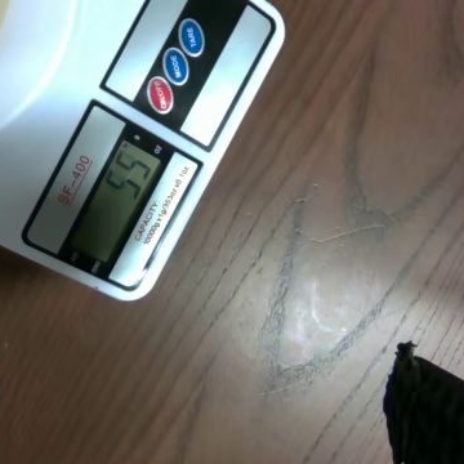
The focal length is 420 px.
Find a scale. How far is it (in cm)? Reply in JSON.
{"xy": [77, 187], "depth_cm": 18.0}
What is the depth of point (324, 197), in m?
0.22
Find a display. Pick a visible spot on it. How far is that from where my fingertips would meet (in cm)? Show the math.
Where the fingertips would meet: pixel (189, 381), depth ≈ 9.5 cm
Display: pixel (129, 178), depth ≈ 18.5 cm
Forward = object depth - fingertip depth = 18.5 - 9.5 = 9.0 cm
Right of the fingertips ≈ -2.7 cm
Down from the fingertips ≈ -5.8 cm
Straight-line distance = sqrt(forward^2 + right^2 + down^2) = sqrt(9.0^2 + (-2.7)^2 + (-5.8)^2) = 11.0 cm
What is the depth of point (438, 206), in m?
0.23
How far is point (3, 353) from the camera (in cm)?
20.2
